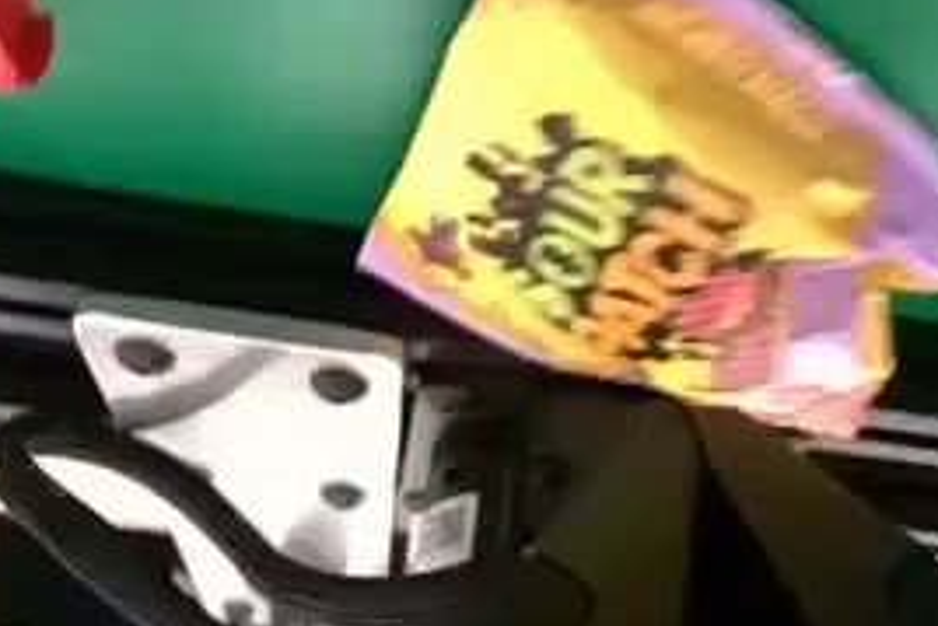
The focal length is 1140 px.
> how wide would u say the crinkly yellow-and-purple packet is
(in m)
0.069 m
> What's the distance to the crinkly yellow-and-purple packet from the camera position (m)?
0.137 m
